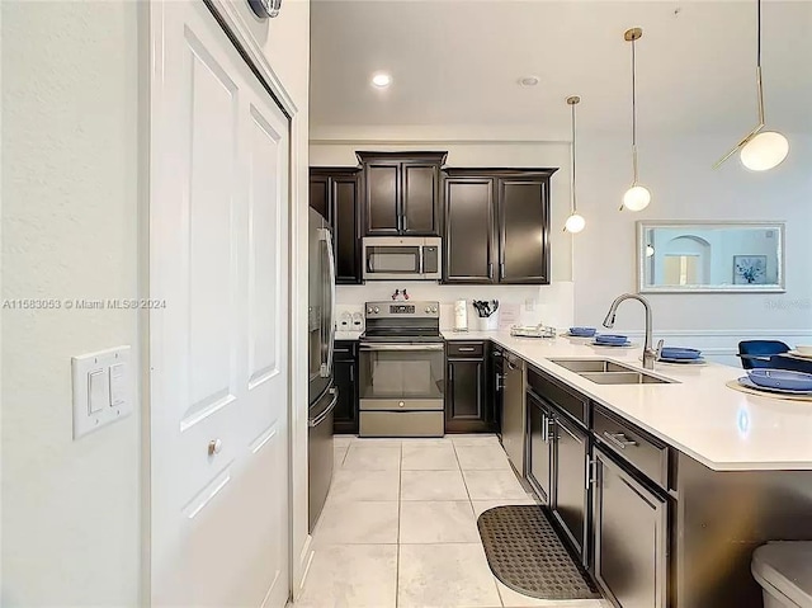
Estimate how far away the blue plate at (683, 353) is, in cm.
249.6
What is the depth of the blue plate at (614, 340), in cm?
319.4
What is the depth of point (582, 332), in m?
3.795
